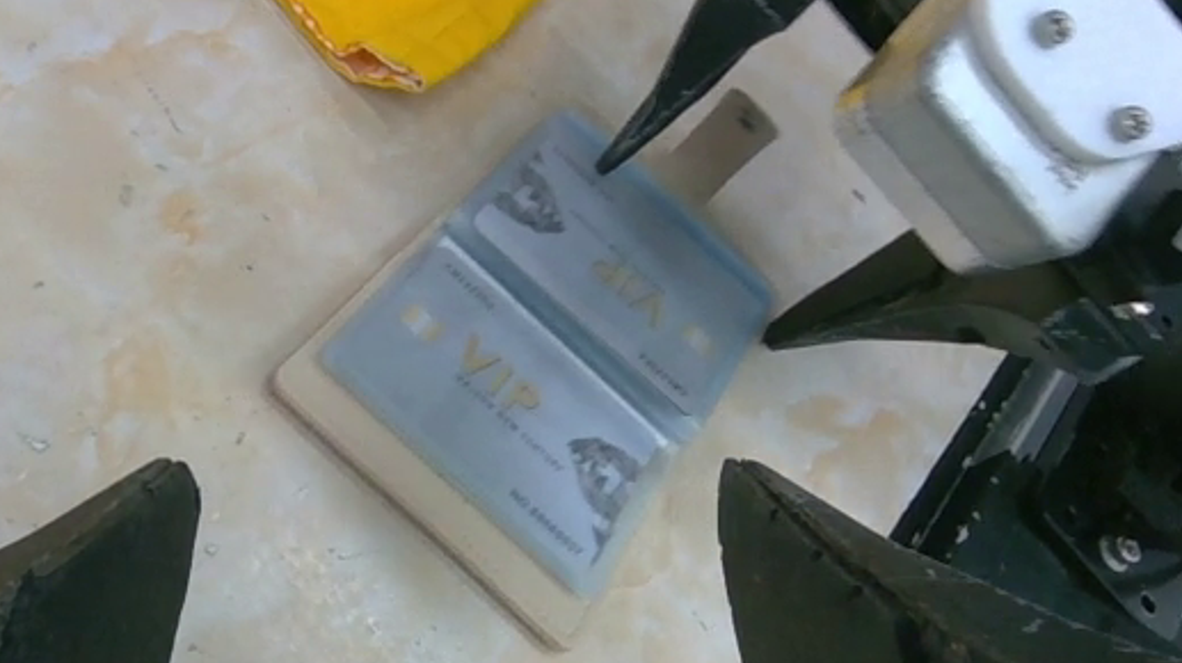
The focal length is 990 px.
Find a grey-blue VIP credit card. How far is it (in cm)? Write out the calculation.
Position in the image: (506, 414)
Opposite edges: (375, 293), (632, 528)
Size in the image = √((632 - 375)² + (528 - 293)²) = 348 px
Actual size ≈ 9.8 cm
Depth = focal length × actual size / size in the image = 990 × 9.8 / 348 = 27.9 cm
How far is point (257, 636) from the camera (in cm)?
22.6
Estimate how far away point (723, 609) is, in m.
0.28
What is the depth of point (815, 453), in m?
0.32
